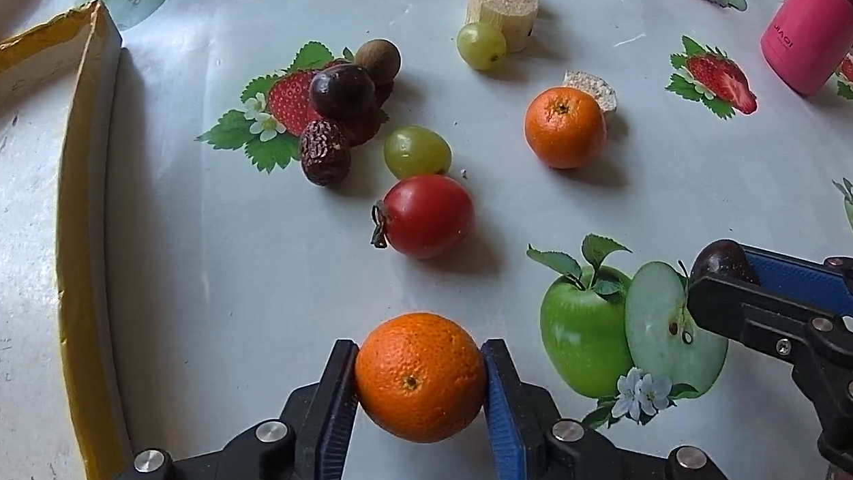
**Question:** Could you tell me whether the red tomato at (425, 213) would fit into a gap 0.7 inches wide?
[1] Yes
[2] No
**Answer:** [2]

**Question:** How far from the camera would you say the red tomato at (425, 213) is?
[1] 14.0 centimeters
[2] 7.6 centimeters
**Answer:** [1]

